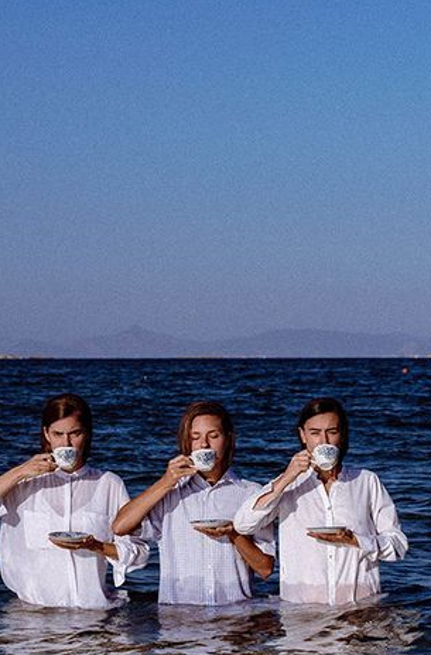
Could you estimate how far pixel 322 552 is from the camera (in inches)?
278

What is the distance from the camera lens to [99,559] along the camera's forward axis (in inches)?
283

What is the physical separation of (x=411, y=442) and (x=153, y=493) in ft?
61.4

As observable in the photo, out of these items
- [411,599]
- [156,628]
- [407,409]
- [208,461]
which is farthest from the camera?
[407,409]

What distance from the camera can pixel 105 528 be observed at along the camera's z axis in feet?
23.3

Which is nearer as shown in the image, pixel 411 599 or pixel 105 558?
pixel 105 558

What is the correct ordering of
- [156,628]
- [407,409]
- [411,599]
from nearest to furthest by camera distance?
[156,628], [411,599], [407,409]

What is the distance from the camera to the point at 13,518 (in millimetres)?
7184

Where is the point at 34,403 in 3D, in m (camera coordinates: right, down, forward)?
(-6.82, 2.89, 43.36)

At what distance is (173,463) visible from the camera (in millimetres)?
6397

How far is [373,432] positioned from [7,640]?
21.0m

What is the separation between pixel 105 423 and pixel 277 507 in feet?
81.8

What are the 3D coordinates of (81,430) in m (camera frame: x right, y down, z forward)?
(-0.81, 0.62, 6.92)

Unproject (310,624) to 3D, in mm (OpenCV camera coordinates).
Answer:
(607, 1904, 7387)

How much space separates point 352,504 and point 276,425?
78.0 feet

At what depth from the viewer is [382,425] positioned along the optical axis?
30579 millimetres

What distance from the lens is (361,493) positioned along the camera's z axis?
7.00 meters

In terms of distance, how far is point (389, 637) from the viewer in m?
7.72

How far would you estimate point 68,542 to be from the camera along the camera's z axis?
668 cm

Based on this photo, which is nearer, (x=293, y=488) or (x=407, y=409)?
(x=293, y=488)

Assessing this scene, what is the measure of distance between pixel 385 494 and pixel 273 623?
119 centimetres

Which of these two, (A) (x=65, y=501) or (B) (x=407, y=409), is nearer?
(A) (x=65, y=501)

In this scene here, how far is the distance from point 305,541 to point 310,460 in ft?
2.63
